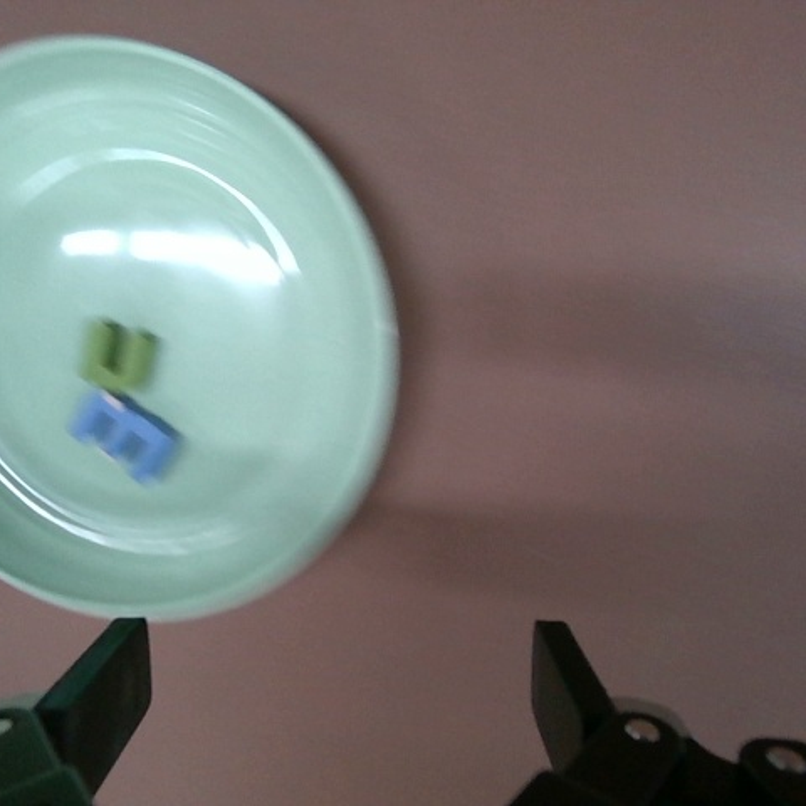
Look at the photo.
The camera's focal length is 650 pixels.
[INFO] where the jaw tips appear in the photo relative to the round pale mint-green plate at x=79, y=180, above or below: below
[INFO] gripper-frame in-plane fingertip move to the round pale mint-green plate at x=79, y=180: 98mm to the left / 138mm up
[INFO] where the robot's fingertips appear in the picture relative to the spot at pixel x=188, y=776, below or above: above
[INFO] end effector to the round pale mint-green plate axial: 80mm
